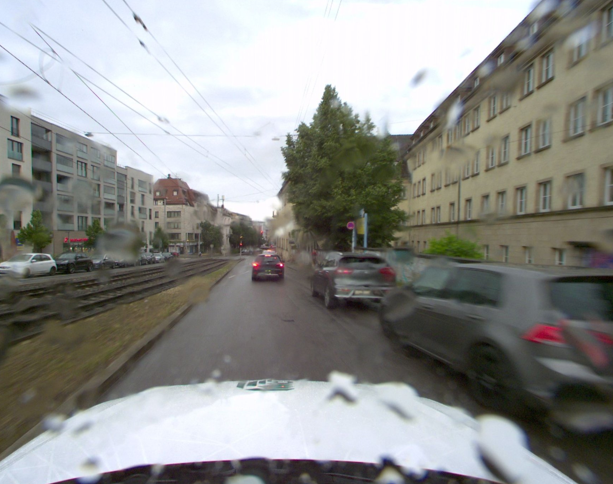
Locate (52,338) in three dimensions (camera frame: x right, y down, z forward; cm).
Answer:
(-382, 144, 467)

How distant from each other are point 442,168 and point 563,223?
773 inches

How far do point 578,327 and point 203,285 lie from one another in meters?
12.1

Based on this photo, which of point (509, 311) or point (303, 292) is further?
point (303, 292)

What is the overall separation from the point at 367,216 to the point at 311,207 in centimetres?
421

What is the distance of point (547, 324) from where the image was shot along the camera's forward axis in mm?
3260

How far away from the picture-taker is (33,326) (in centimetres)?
575

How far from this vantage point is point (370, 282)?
9.08 m

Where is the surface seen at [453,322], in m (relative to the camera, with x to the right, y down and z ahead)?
(1.64, 0.90, 4.18)

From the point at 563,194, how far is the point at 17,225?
53.4 metres

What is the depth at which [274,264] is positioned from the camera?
17.8 metres

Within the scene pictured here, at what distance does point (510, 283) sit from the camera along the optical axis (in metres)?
3.66

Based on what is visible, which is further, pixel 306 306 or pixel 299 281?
pixel 299 281

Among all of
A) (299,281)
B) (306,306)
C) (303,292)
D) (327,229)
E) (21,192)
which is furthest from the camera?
(21,192)

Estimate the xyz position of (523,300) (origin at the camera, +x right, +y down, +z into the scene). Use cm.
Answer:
(197, 54, 349)

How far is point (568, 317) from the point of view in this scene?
10.3ft

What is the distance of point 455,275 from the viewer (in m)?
4.61

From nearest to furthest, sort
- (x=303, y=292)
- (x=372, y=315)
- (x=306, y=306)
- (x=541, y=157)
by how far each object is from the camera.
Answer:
(x=372, y=315), (x=306, y=306), (x=303, y=292), (x=541, y=157)

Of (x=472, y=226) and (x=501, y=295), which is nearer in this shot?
(x=501, y=295)

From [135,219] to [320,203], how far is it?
185 ft

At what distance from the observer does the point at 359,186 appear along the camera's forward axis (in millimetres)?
27841

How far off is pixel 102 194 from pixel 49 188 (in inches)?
478

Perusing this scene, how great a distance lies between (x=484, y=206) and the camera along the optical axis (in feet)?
99.4
